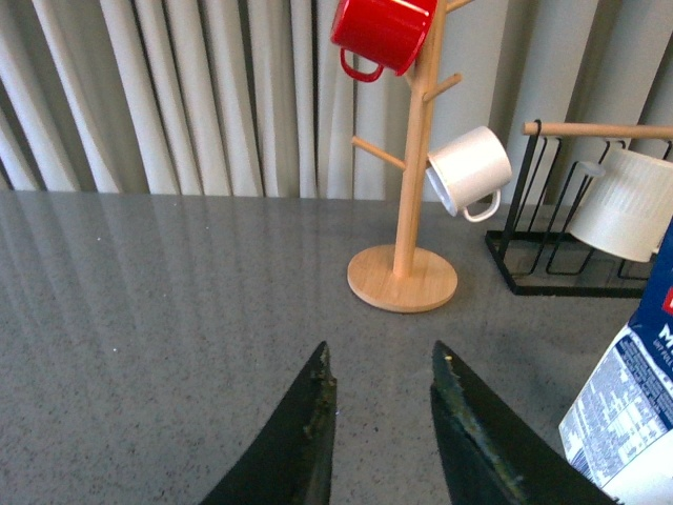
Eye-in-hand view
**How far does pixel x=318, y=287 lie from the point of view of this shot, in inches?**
19.1 inches.

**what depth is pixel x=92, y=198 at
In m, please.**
0.677 meters.

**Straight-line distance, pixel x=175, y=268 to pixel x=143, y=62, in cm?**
30.7 centimeters.

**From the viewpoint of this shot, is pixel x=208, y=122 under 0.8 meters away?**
Yes.

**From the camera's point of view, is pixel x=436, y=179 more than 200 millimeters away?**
Yes.

